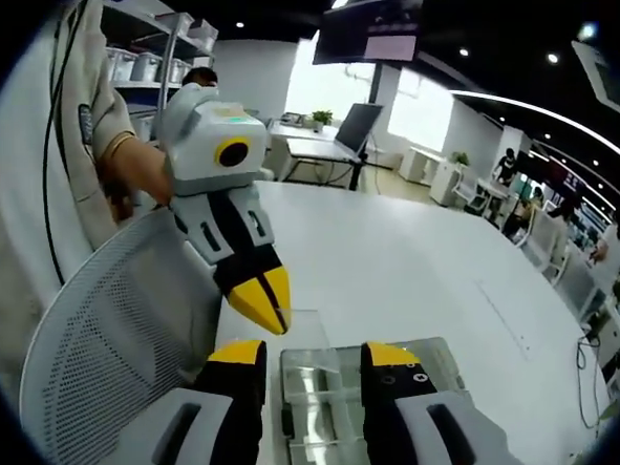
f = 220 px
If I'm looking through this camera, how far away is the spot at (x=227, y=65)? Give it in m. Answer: ~3.488 m.
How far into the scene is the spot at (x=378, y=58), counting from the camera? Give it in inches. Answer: ~23.8 in.
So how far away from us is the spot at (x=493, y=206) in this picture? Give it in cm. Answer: ~288.2 cm.
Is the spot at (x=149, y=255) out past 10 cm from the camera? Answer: Yes.
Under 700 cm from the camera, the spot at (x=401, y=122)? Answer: Yes.
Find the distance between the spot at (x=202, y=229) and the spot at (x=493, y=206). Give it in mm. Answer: ~4292 mm.
